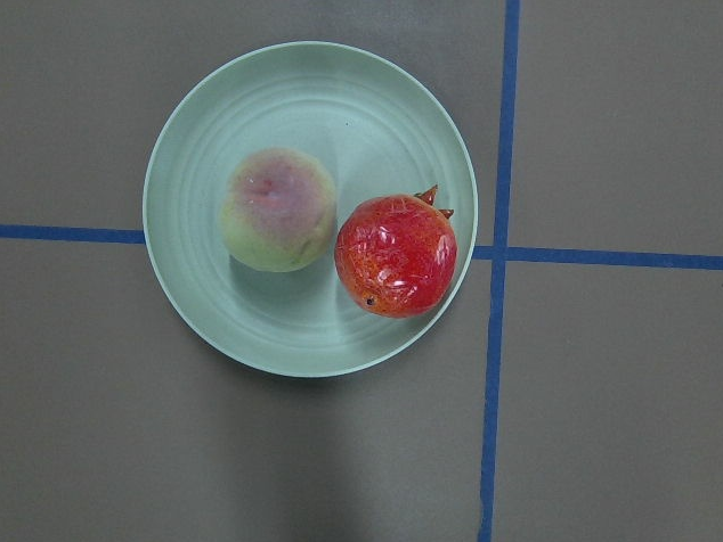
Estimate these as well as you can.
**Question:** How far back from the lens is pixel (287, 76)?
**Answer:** 0.373 metres

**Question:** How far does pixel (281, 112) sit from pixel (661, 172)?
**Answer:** 0.282 metres

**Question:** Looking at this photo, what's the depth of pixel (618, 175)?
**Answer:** 0.385 metres

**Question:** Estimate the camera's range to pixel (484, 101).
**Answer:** 0.386 metres

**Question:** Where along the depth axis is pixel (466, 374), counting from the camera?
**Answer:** 0.391 metres

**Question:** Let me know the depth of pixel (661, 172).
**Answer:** 0.384 metres

